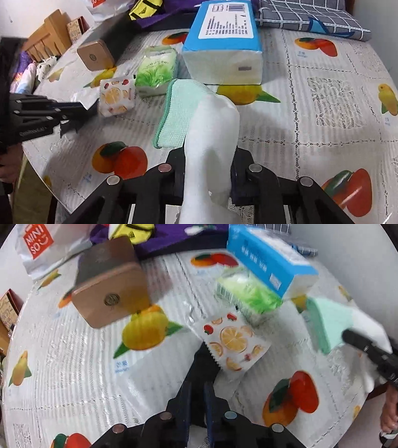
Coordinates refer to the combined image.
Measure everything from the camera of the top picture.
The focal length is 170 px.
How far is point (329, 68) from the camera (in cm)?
20.8
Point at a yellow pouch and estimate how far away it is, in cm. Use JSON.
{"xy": [146, 4], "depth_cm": 37.1}
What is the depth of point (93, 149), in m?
0.17
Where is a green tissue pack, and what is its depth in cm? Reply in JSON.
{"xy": [157, 71], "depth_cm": 21.7}
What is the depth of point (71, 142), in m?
0.18
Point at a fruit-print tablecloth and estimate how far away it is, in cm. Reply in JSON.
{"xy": [316, 98], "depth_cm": 17.8}
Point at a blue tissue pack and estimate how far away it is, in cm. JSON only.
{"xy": [224, 43], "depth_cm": 17.8}
